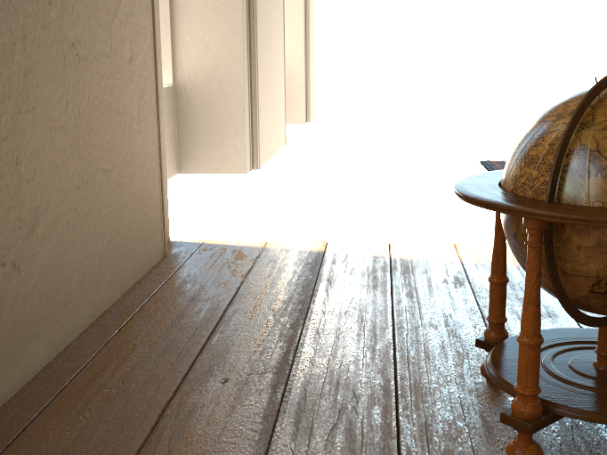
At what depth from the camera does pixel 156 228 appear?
5.86 m

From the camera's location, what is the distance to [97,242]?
4656 mm

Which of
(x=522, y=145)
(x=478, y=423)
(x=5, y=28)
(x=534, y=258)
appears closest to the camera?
(x=534, y=258)

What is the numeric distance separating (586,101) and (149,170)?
11.8ft

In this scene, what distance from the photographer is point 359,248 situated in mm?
6240

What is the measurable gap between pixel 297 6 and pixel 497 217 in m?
14.8

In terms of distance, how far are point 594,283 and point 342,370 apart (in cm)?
143

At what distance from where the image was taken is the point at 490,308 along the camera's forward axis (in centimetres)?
359

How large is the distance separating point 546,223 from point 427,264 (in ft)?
10.1

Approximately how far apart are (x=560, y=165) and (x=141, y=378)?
7.13 ft

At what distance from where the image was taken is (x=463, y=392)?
3.57 m

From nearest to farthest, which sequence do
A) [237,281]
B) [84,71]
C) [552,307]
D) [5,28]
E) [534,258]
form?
[534,258], [5,28], [84,71], [552,307], [237,281]

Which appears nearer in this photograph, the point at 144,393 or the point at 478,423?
the point at 478,423

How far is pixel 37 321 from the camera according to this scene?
3.87 meters

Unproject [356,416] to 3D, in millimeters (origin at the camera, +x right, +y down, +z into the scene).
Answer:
(225, 798, 3337)

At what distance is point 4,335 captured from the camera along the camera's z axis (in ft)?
11.6

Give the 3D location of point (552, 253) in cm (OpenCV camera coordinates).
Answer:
(89, 9, 279)

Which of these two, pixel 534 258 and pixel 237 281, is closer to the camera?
pixel 534 258

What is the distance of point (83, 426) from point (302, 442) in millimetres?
921

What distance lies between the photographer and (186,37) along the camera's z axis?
10.0 m

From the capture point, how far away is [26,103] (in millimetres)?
3711

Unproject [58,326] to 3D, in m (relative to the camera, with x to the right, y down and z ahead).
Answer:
(-1.26, 0.51, 4.11)
